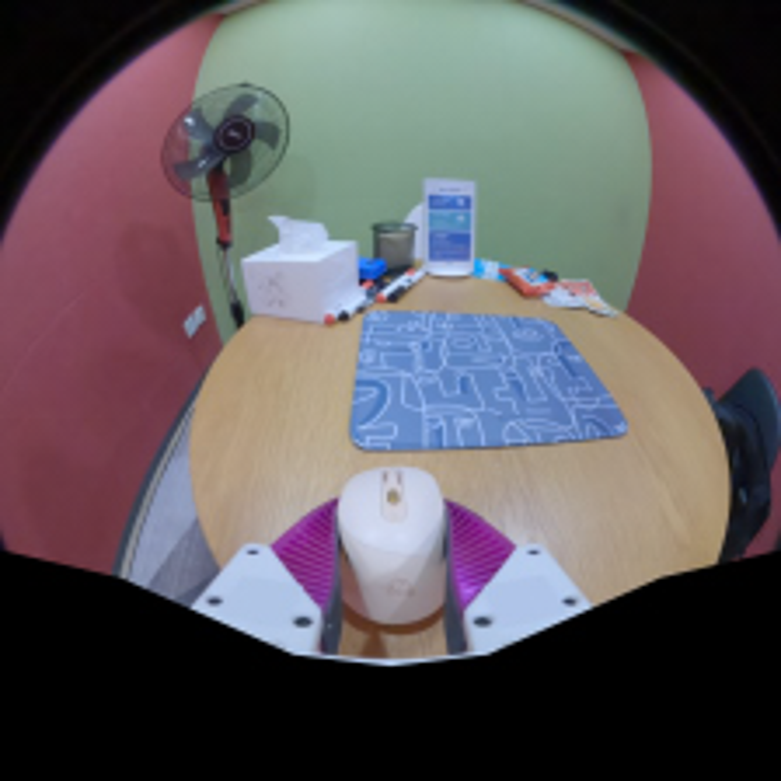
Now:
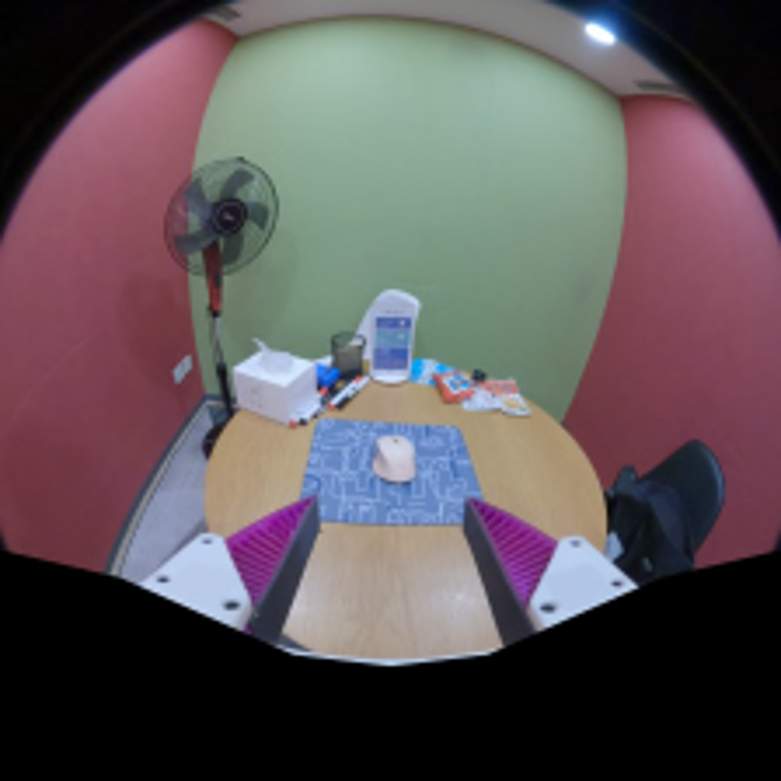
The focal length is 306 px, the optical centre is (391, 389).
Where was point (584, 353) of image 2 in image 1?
[628, 281]
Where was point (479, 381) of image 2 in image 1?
[552, 279]
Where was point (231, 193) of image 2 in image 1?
[236, 113]
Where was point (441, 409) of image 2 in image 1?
[521, 303]
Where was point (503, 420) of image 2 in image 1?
[593, 318]
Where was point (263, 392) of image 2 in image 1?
[285, 280]
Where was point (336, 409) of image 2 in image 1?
[389, 301]
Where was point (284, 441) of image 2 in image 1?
[318, 342]
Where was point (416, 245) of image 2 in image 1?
[447, 160]
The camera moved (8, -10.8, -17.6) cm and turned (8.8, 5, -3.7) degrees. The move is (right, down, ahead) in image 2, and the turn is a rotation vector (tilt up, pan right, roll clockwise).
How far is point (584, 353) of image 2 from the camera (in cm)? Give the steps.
Same point in image 1: (628, 281)
Lens distortion: too large to triangulate
Depth: about 164.7 cm
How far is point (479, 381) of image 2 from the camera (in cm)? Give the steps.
Same point in image 1: (552, 279)
Lens distortion: too large to triangulate
Depth: about 83.6 cm
